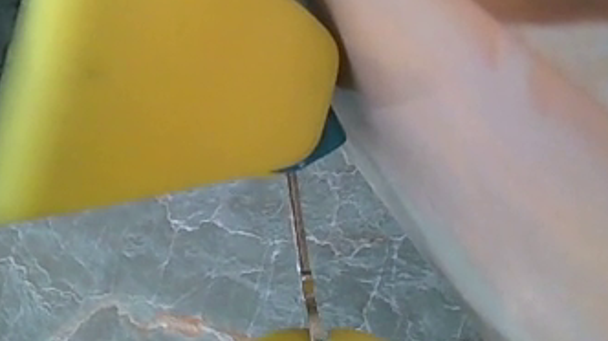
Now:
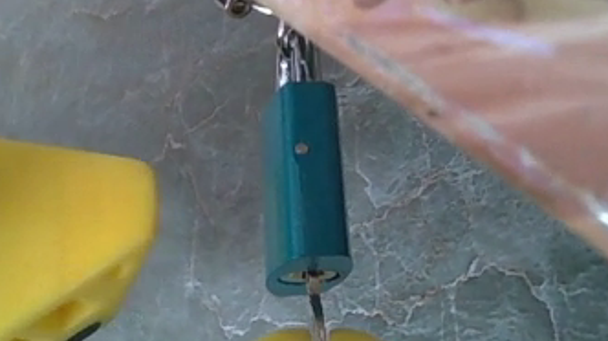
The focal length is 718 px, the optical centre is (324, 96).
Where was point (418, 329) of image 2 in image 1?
[361, 263]
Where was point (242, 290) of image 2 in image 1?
[198, 195]
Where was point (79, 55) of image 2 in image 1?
out of view
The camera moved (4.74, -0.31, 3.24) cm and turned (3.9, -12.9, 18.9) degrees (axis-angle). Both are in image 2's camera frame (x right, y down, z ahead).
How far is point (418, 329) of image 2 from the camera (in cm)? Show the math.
Same point in image 1: (361, 263)
Lens distortion: small
With the camera's turn undone = (361, 263) rotated by (-3.9, 12.9, -18.9) degrees = (592, 274)
Disparity in x = 592 - 418 = 174 px
Pixels from centre = 592 - 324 = 268 px
Depth = (focal length * move right - pixels from centre * move ahead) / disparity = (718 * 4.74 - 268 * 3.24) / 174 = (3403.32 - 868.32) / 174 = 2535 / 174 = 14.6 cm
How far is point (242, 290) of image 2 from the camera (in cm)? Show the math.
Same point in image 1: (198, 195)
Lens distortion: small
With the camera's turn undone = (198, 195) rotated by (-3.9, 12.9, -18.9) degrees = (405, 253)
Disparity in x = 405 - 242 = 163 px
Pixels from centre = 405 - 324 = 81 px
Depth = (focal length * move right - pixels from centre * move ahead) / disparity = (718 * 4.74 - 81 * 3.24) / 163 = (3403.32 - 262.44) / 163 = 3140.88 / 163 = 19.3 cm
